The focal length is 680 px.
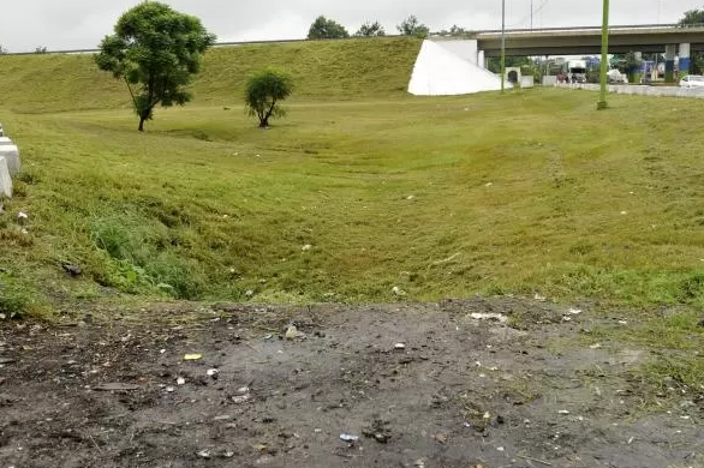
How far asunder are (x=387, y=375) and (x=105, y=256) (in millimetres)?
4845

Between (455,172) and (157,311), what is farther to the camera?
(455,172)

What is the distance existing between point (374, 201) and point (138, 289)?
8.59m

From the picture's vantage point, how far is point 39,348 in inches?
193

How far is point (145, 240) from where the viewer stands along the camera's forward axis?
9977 mm

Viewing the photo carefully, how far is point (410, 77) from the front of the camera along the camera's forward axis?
2279 inches

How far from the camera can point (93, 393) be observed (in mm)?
4268

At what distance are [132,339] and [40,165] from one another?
7.04 meters

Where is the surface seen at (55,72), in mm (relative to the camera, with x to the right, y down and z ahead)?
(-27096, -14842, 64558)

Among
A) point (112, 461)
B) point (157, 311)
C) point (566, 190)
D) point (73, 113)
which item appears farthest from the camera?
point (73, 113)

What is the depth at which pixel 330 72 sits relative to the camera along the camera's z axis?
61370 millimetres

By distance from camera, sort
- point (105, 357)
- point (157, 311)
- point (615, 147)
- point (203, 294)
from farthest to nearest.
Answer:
point (615, 147), point (203, 294), point (157, 311), point (105, 357)

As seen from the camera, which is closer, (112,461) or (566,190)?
(112,461)

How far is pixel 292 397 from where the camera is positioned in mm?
4262

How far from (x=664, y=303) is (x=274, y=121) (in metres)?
30.5

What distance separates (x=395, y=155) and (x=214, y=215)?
10.3m

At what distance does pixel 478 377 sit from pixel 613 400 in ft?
2.86

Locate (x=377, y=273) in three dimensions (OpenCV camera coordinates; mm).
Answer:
(401, 591, 10288)

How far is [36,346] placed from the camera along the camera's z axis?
4944mm

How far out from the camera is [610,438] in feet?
11.9

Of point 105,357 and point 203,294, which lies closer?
point 105,357

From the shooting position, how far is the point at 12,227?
731 cm

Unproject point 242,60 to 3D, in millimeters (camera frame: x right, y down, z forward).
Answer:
(-10162, -16188, 64443)
